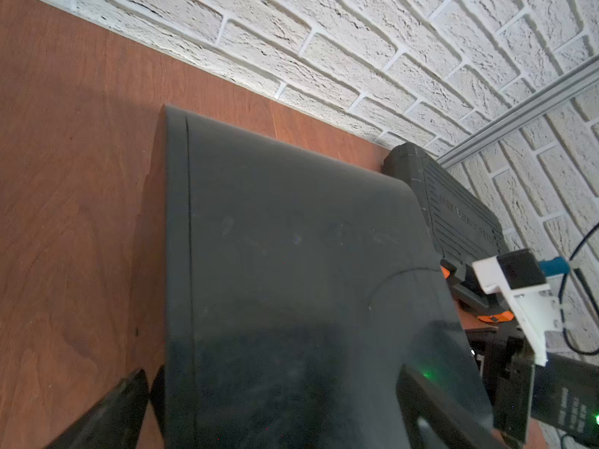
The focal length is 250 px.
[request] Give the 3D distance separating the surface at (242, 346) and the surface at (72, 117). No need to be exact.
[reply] 0.32 metres.
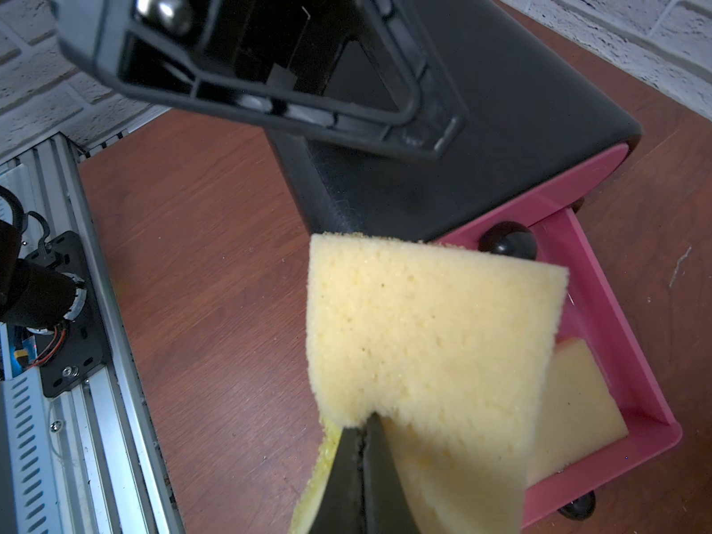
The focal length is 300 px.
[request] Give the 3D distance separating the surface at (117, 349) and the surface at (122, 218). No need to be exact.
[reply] 0.17 metres.
